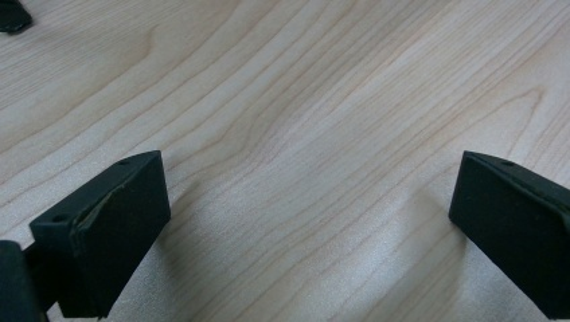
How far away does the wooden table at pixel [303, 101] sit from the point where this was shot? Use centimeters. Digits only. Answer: 12.7
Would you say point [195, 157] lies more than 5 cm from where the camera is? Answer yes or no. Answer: Yes
